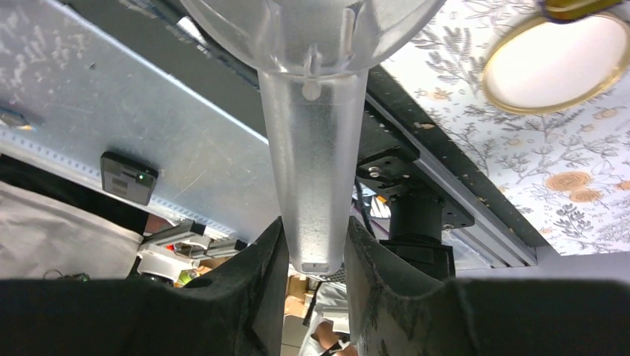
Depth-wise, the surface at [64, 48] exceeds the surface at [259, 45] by 234 millimeters.
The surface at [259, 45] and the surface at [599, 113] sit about 308 millimeters from each other.
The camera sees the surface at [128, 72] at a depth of 309 millimeters.
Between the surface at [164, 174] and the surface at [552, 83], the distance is 495 millimeters.
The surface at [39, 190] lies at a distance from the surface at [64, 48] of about 612 millimeters.
